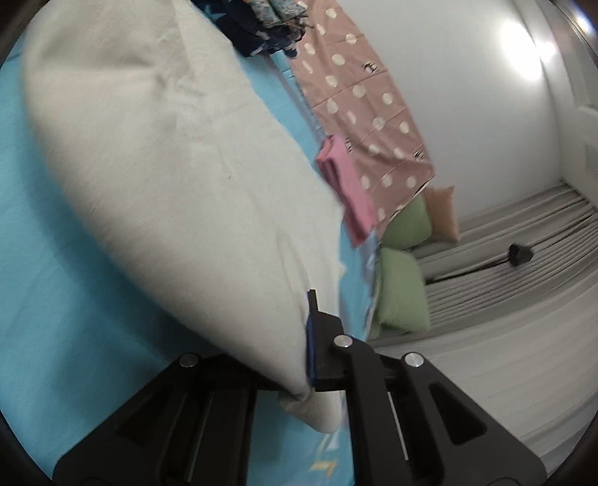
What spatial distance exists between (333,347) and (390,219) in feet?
4.098

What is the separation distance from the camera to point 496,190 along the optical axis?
1195 mm

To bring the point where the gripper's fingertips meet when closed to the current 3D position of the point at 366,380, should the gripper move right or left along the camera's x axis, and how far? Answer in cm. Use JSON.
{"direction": "right", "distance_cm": 1.8}

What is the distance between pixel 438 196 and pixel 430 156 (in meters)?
0.260

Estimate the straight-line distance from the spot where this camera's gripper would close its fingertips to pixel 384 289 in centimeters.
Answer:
102.8

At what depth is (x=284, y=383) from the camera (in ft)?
0.221

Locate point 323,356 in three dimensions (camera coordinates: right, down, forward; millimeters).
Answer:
(8, 40, 73)

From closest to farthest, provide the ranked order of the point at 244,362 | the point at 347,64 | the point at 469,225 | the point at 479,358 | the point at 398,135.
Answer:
the point at 244,362, the point at 479,358, the point at 347,64, the point at 398,135, the point at 469,225

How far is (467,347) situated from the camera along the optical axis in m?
0.814

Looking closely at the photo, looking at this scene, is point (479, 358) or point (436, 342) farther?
point (436, 342)

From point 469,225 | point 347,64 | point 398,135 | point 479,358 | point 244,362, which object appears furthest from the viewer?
point 469,225

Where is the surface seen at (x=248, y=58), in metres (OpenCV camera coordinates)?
(-0.087, -0.302, 0.287)

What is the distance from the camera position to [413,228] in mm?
1311

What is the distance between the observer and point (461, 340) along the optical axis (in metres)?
0.861

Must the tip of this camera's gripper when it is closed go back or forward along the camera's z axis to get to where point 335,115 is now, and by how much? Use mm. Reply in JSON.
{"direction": "forward", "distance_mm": 745}

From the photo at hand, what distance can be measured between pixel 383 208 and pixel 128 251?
4.016 ft

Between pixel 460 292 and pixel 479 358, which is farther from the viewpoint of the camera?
pixel 460 292

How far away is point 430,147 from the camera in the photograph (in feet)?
3.898

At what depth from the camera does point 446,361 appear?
84.4 centimetres

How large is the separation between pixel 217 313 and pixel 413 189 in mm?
1372

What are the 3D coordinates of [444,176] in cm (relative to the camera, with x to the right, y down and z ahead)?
(94.8, -42.8, 126.5)

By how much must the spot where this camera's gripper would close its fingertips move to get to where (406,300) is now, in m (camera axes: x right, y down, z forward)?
(0.502, 0.249, 0.871)

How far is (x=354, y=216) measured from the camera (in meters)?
0.439

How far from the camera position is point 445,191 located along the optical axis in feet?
3.906

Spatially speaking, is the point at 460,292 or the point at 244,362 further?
the point at 460,292

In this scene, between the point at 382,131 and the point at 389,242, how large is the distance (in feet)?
2.182
